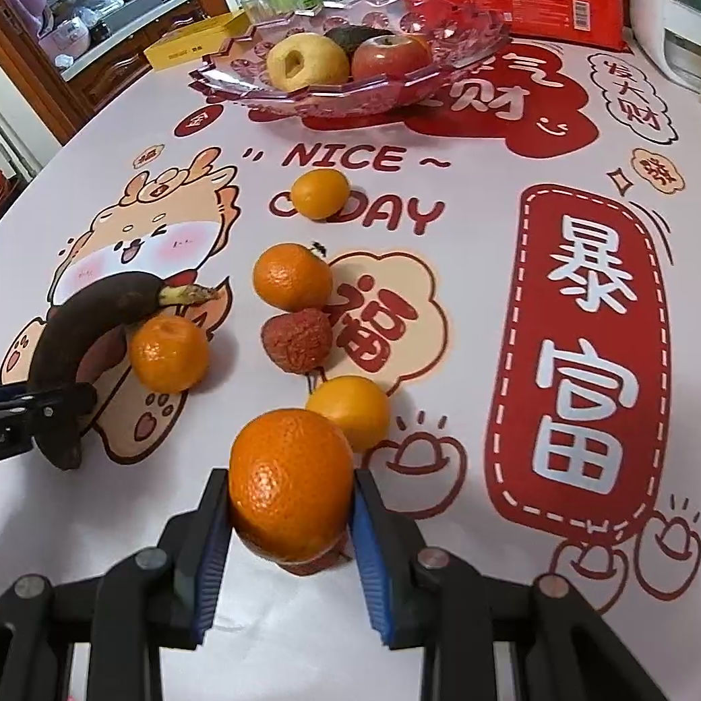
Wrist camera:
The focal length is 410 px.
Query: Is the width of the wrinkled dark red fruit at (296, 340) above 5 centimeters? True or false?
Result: False
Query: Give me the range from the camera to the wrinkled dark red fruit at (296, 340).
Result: About 18 centimeters
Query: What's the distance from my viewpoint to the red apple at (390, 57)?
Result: About 23 centimeters
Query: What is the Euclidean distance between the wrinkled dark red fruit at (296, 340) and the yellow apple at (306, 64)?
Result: About 25 centimeters
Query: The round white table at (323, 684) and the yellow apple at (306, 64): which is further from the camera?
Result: The yellow apple
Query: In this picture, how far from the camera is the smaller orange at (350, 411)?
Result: About 16 centimeters
